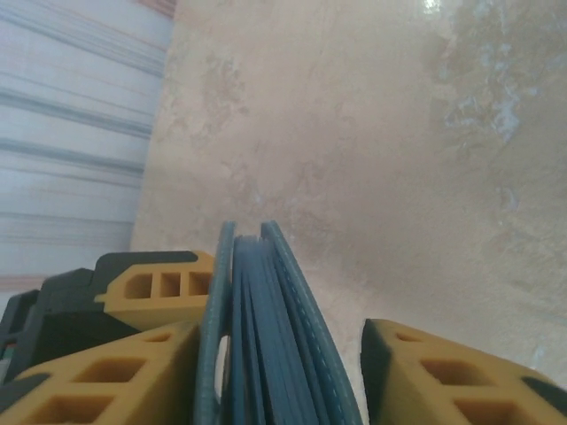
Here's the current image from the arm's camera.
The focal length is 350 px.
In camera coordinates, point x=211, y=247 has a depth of 41.2 centimetres.
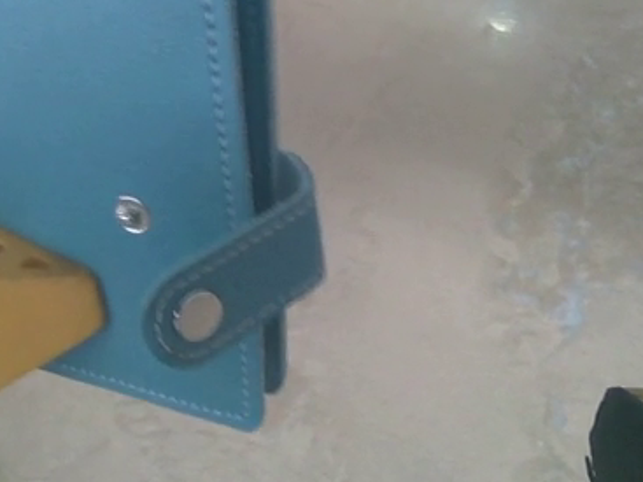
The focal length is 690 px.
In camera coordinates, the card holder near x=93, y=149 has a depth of 13.6 centimetres.
